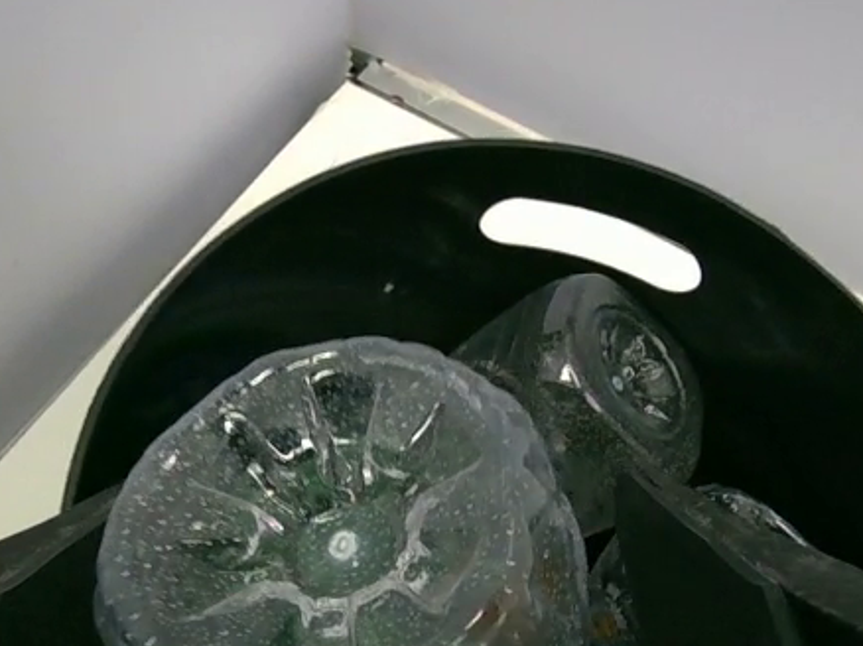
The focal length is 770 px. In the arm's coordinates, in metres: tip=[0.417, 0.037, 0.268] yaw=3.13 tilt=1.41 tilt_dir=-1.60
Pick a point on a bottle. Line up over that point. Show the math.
Bottle: pixel (341, 562)
Spot straight below the gripper: (403, 478)
Error right in the picture ≈ -0.012 m
Error up in the picture ≈ -0.026 m
Picture right, in the arm's axes = (cos(yaw), sin(yaw)) = (cos(3.13), sin(3.13)) = (-1.000, 0.012)
Picture up, in the arm's axes = (-sin(yaw), cos(yaw)) = (-0.012, -1.000)
Move = error right × picture right + error up × picture up = -0.012 × (-1.000, 0.012) + (-0.026) × (-0.012, -1.000) = (0.012, 0.026) m
Goal = tip + move = (0.417, 0.037) + (0.012, 0.026) = (0.429, 0.063) m
Length of the move = √(0.012² + 0.026²) = 0.029 m
Lined up to begin with (within 0.02 m)? 0.029 ≥ 0.02, so no
